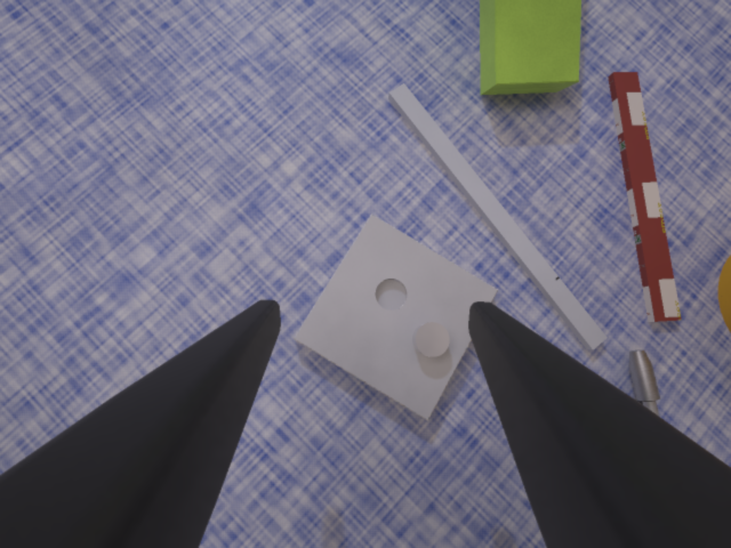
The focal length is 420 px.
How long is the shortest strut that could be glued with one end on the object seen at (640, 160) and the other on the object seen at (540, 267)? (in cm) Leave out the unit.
3
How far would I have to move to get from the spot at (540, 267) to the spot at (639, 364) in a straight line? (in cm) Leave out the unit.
6
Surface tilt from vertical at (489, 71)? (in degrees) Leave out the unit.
0
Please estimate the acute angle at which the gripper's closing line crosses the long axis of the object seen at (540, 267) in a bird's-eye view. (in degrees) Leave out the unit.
53
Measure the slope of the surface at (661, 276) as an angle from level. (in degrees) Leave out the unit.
0
